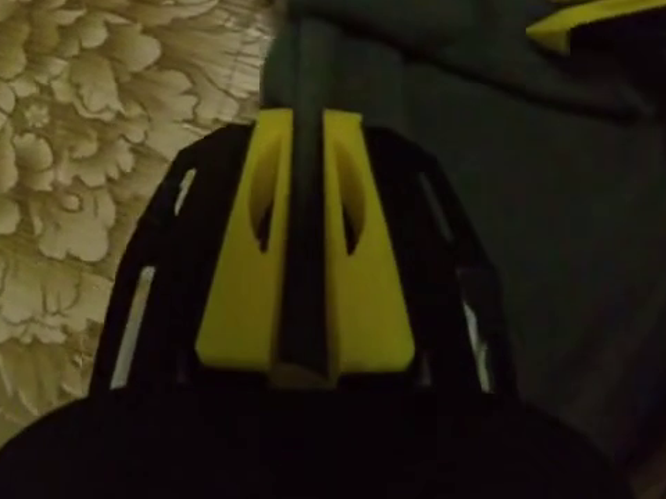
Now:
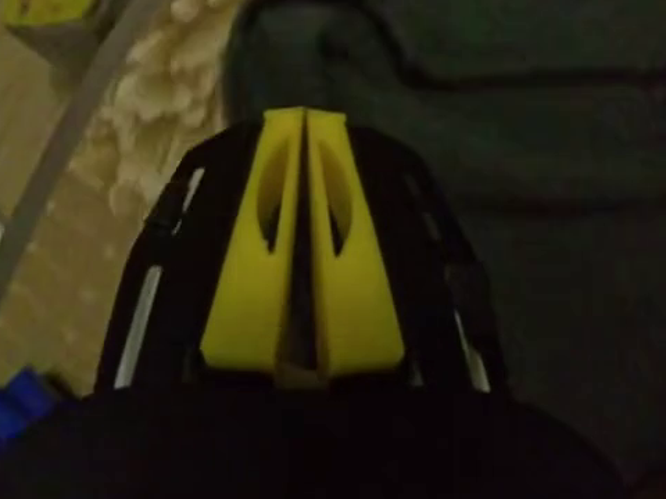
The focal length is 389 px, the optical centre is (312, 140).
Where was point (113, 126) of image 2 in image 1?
out of view
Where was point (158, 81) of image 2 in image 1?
out of view
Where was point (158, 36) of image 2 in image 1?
out of view
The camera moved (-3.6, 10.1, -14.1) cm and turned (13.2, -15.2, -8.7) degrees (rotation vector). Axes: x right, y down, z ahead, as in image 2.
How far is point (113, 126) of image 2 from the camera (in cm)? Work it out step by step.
Same point in image 1: out of view, so can't triangulate
Estimated depth ≈ 39.4 cm
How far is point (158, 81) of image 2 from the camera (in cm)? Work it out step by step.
Same point in image 1: out of view, so can't triangulate
Estimated depth ≈ 40.1 cm
